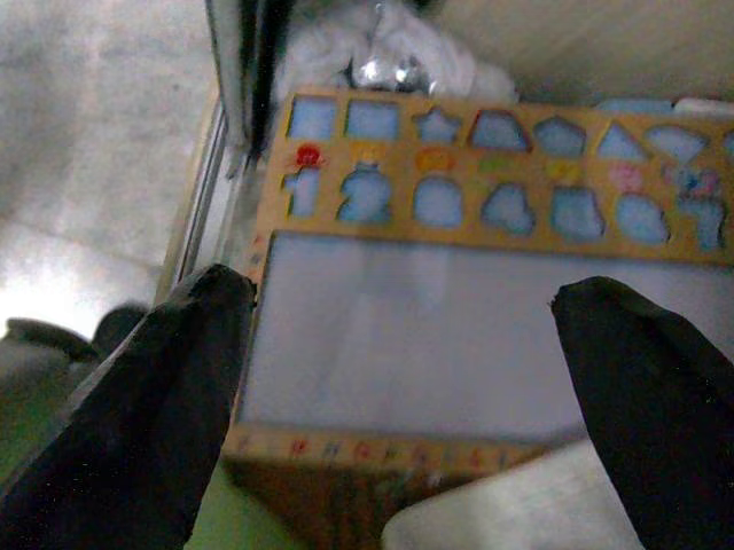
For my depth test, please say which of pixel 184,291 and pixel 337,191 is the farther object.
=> Pixel 337,191.
